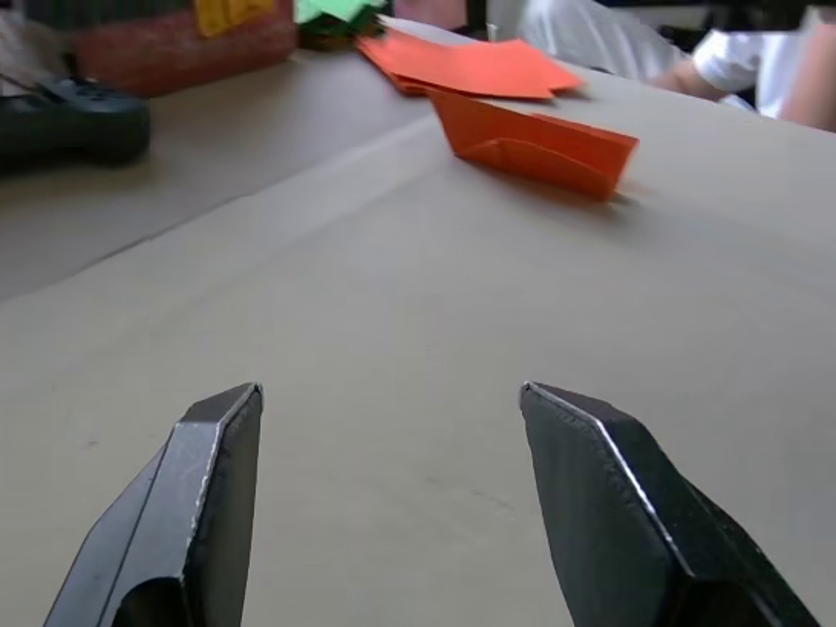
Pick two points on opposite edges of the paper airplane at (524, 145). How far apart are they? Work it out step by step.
True size ≈ 12.0 cm
Opposite edges: (441, 124), (623, 171)
Size in the image = √((623 − 441)² + (171 − 124)²) = 188 px
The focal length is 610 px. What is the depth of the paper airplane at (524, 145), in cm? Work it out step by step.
Depth = focal length × true size / size in the image = 610 × 12.0 / 188 = 38.9 cm
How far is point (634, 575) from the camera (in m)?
0.07
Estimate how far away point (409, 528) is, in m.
0.19
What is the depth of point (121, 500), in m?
0.07
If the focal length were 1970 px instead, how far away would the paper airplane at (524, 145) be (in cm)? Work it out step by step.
Depth = focal length × true size / size in the image = 1970 × 12.0 / 188 = 125.7 cm
